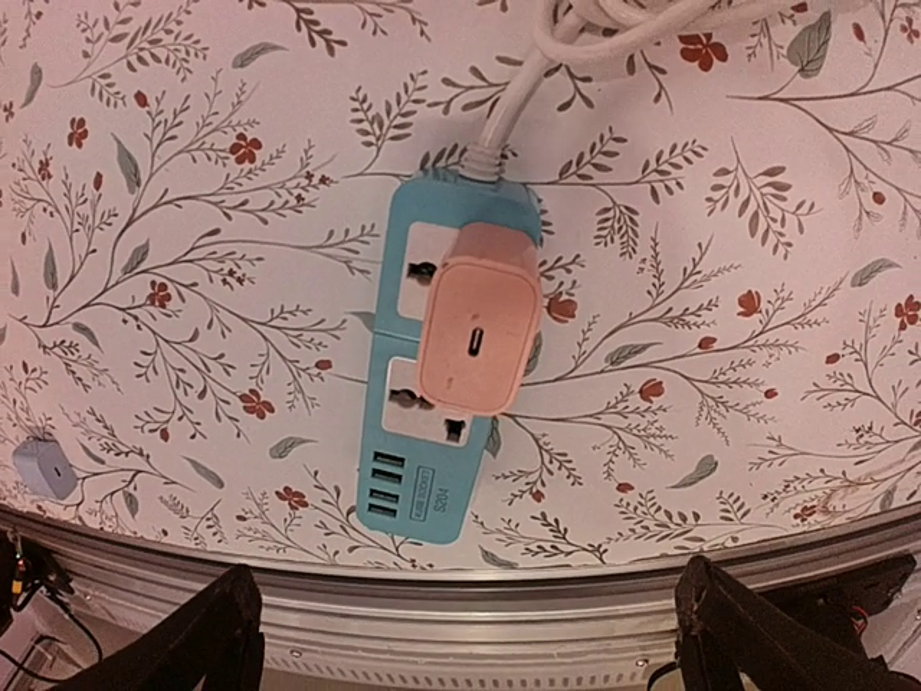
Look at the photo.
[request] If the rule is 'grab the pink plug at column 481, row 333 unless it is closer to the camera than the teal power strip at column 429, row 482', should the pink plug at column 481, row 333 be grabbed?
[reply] no
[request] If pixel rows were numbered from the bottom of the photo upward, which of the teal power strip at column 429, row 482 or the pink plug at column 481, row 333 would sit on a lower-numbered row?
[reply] the teal power strip
